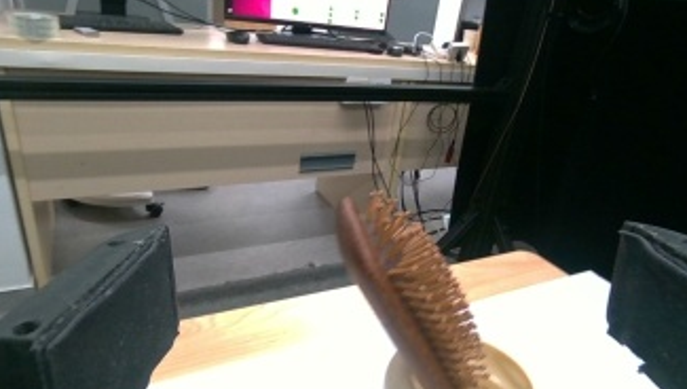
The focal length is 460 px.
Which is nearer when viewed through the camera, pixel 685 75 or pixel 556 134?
pixel 685 75

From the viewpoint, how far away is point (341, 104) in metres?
1.508

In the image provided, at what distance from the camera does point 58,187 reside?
1230 millimetres

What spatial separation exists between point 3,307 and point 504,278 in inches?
51.12

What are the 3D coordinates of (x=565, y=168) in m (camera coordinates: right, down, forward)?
(0.732, -0.086, 1.511)

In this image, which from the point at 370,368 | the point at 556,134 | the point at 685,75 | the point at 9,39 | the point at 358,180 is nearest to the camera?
the point at 370,368

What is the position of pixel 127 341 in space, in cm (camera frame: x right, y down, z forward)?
(-3.5, 2.4, 7.3)

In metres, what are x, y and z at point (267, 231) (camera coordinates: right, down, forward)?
(-0.305, 0.149, 1.831)

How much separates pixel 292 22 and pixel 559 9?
863 mm

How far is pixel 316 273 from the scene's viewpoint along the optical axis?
1.608 meters

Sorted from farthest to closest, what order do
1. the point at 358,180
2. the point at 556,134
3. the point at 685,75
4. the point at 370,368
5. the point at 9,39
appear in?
the point at 358,180
the point at 556,134
the point at 685,75
the point at 9,39
the point at 370,368

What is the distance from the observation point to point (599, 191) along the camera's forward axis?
55.97 inches

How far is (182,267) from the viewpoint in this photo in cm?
153.3

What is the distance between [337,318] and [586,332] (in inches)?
10.84

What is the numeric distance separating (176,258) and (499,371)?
1457 millimetres

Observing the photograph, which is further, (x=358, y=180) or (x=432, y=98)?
(x=358, y=180)

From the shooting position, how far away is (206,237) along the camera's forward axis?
1.727 meters

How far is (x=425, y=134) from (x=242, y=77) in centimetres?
73.9

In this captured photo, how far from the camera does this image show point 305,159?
5.068ft

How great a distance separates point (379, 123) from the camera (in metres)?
1.605

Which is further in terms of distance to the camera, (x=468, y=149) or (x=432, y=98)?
(x=468, y=149)

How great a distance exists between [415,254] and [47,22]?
1.200 m

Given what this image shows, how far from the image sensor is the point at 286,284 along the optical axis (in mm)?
1525
